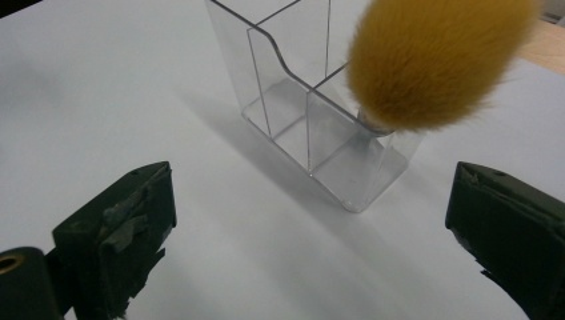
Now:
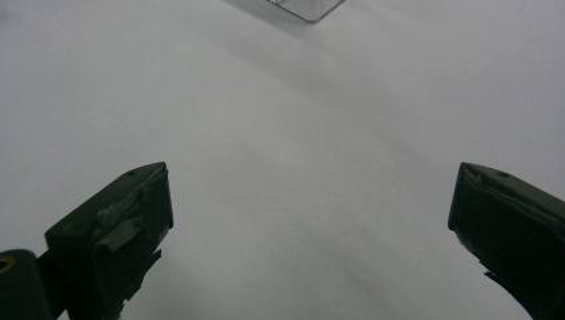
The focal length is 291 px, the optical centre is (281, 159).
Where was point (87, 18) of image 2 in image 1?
[78, 161]
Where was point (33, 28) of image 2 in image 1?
[17, 171]
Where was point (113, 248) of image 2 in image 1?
on the gripper
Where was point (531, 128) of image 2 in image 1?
out of view
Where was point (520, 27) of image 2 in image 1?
out of view
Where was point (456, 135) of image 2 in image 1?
out of view
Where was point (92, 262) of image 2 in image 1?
on the gripper
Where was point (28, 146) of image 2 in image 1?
out of view
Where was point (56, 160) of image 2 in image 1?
out of view
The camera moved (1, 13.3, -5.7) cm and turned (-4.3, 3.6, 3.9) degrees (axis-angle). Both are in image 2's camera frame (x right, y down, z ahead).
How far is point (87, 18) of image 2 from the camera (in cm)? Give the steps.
In image 1: (78, 161)
Lens distortion: small
With the camera's turn undone = (78, 161) rotated by (4.3, -3.6, -3.9) degrees = (49, 154)
Disparity in y = 154 - 18 = 136 px
Pixels from centre = 154 - 159 = -5 px
Depth = (focal length * move down - pixels from centre * move ahead) / disparity = (291 * 13.3 - (-5) * (-5.7)) / 136 = (3870.3 - 28.5) / 136 = 3841.8 / 136 = 28.2 cm
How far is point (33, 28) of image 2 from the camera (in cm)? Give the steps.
In image 1: (17, 171)
Lens distortion: small
With the camera's turn undone = (17, 171) rotated by (4.3, -3.6, -3.9) degrees = (-17, 169)
Disparity in y = 169 - 28 = 141 px
Pixels from centre = 169 - 159 = 10 px
Depth = (focal length * move down - pixels from centre * move ahead) / disparity = (291 * 13.3 - 10 * (-5.7)) / 141 = (3870.3 - (-57)) / 141 = 3927.3 / 141 = 27.9 cm
